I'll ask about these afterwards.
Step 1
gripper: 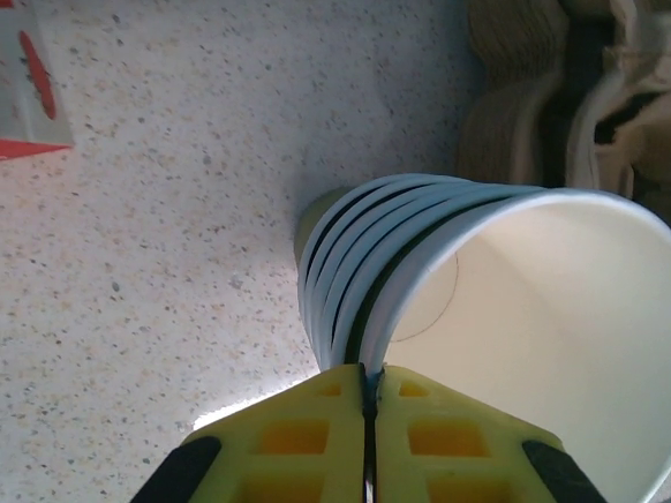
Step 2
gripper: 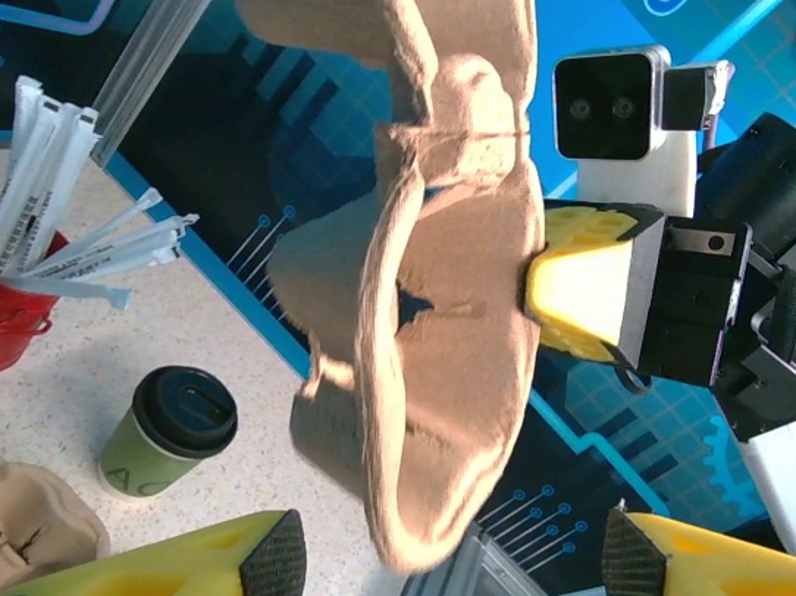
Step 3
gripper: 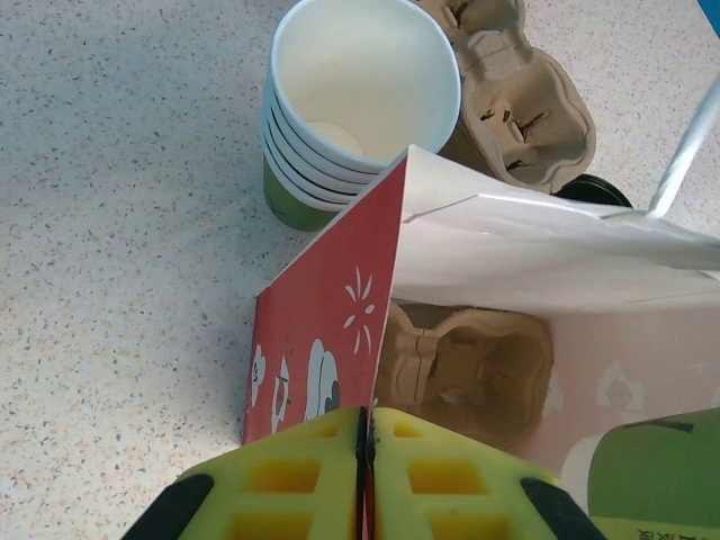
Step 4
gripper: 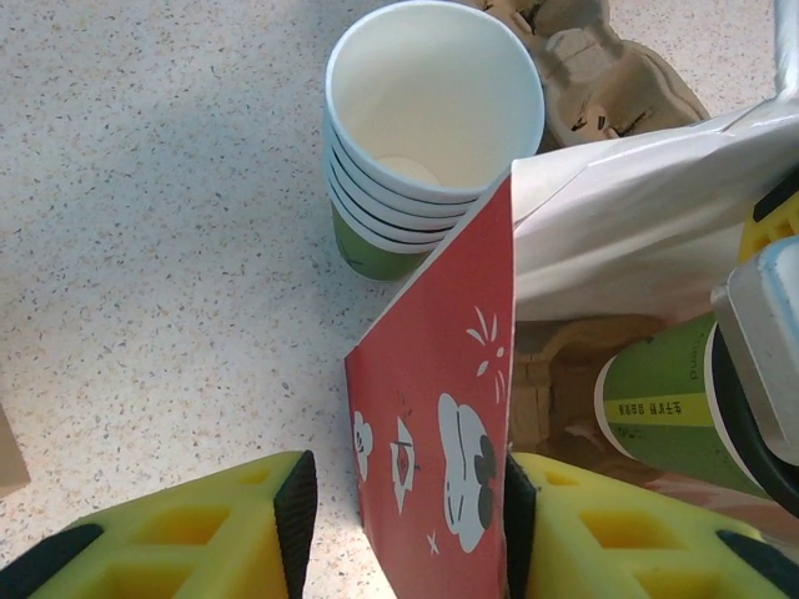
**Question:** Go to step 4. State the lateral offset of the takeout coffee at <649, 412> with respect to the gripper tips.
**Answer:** right: 99 mm

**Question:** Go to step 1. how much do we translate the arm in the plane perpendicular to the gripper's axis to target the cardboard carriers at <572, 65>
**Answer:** right: 84 mm / up: 48 mm

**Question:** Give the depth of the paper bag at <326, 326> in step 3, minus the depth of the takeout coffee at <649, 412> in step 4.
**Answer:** -75 mm

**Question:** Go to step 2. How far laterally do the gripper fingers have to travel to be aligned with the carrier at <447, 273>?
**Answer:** left: 3 mm

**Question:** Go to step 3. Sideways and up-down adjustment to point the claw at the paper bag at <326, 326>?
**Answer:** left: 11 mm / up: 3 mm

